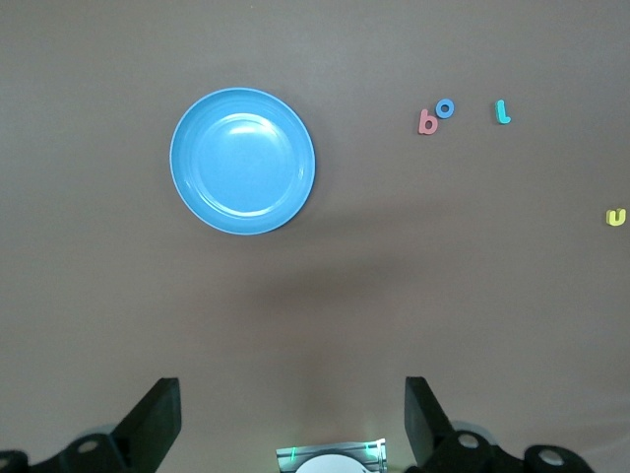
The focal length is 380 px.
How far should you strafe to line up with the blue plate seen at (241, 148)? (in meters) Roughly 0.097 m left.
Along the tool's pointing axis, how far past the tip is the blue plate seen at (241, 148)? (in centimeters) Something like 38.2 cm.
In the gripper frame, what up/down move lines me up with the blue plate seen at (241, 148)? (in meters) You'd move 0.158 m up.
